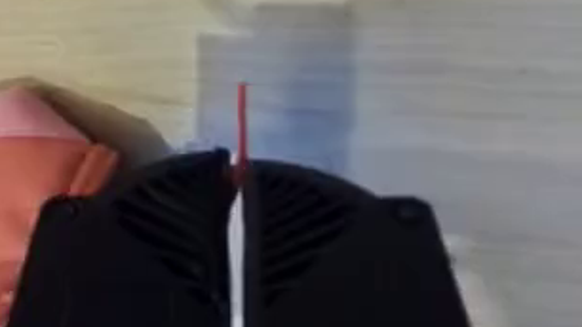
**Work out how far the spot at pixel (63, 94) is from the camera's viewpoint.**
About 232 mm.

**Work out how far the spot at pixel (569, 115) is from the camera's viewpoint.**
About 209 mm.

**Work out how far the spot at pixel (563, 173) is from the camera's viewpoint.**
About 219 mm.

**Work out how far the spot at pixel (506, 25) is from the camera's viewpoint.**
About 197 mm.

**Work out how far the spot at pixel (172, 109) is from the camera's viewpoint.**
About 229 mm.

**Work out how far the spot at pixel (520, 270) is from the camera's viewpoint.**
About 242 mm.

